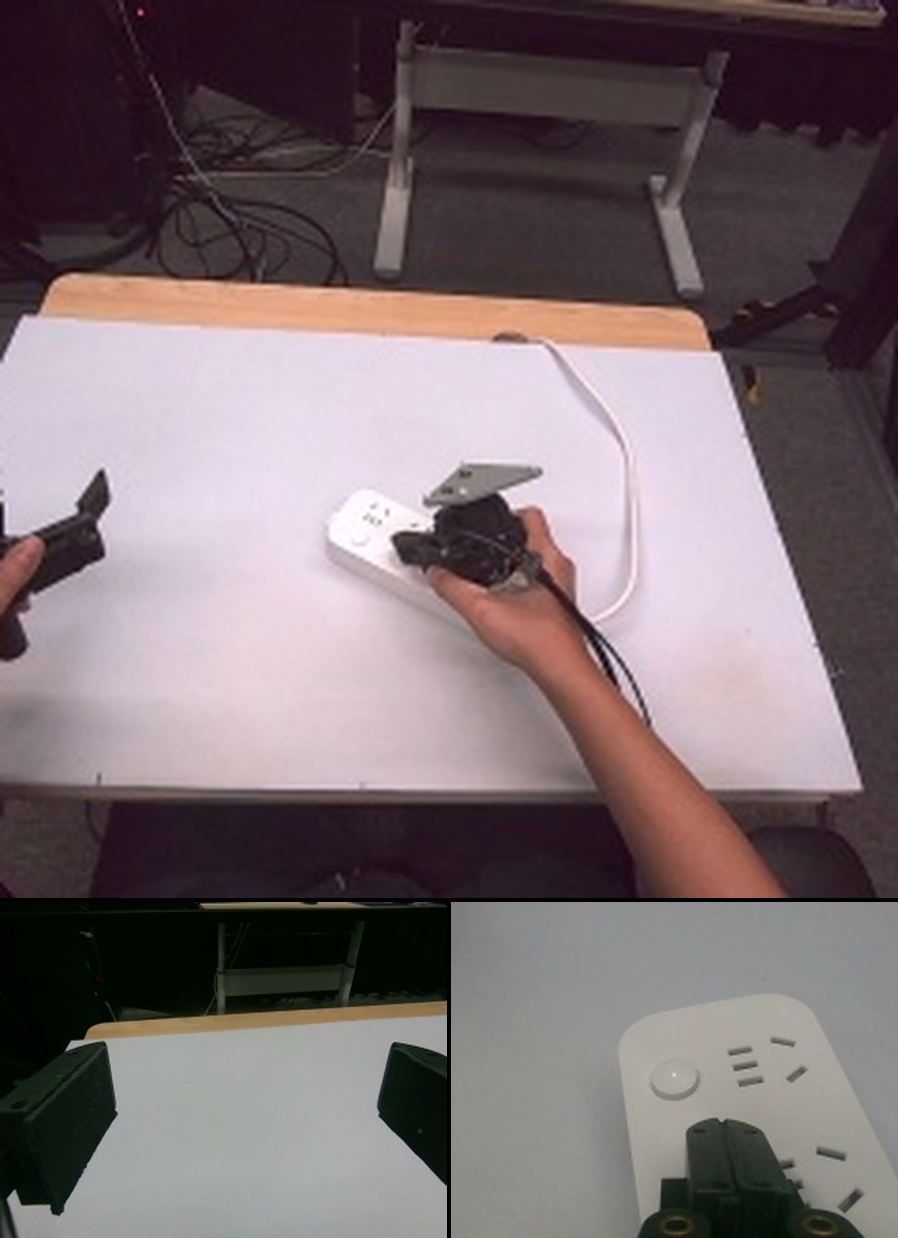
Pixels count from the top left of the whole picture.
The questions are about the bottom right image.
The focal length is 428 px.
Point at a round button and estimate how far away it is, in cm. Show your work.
Pixel: (675, 1077)
Edges: (651, 1079), (697, 1079)
Size in the image = 697 - 651 = 46 px
Actual size ≈ 1.4 cm
Distance = focal length * actual size / size in the image = 428 * 1.4 / 46 = 13.0 cm
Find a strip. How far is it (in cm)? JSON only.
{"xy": [728, 1079], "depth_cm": 13.4}
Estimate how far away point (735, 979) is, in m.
0.204
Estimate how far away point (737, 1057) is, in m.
0.138
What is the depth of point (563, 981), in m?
0.212
